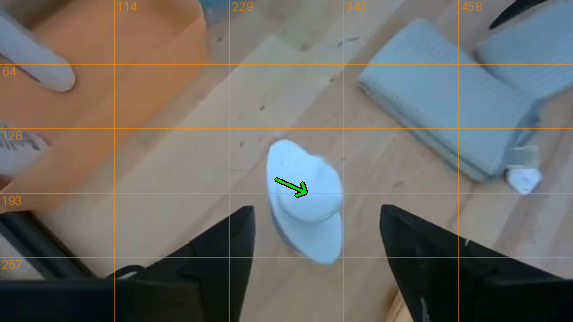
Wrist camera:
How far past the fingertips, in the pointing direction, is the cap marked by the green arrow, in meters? To be level with the cap marked by the green arrow, the gripper must still advance 0.009 m.
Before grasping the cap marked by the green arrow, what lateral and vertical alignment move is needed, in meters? To face the cap marked by the green arrow head-on, the hand should translate 0.003 m to the left and 0.005 m up.
